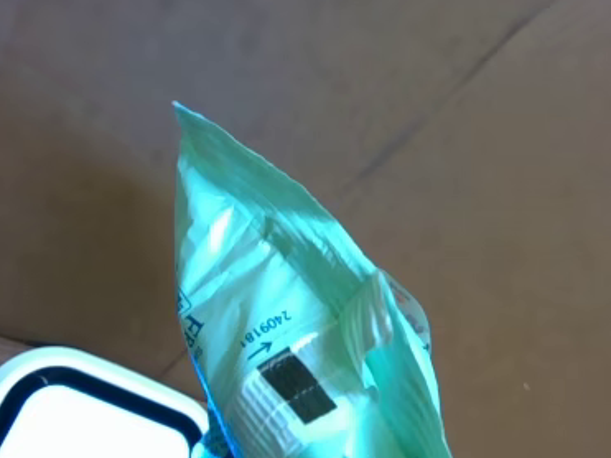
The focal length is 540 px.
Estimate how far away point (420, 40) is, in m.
0.180
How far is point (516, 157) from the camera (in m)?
0.216
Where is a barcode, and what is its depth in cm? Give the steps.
Pixel: (285, 373)
Opposite edges: (273, 358), (322, 416)
Span in the image = sqrt((322 - 273)^2 + (416 - 358)^2) = 76 px
Actual span ≈ 1.1 cm
Depth = focal length * actual span / span in the image = 540 * 1.1 / 76 = 7.8 cm
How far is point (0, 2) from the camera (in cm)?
16.5
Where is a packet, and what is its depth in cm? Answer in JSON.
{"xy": [303, 327], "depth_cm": 7.9}
